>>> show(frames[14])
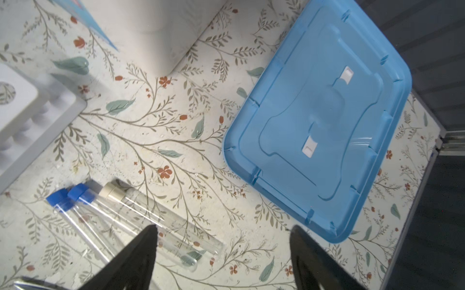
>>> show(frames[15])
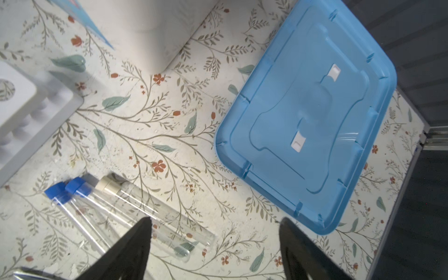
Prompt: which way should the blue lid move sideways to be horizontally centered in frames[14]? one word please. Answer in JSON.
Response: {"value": "left"}

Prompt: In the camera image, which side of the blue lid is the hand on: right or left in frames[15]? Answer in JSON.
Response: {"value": "left"}

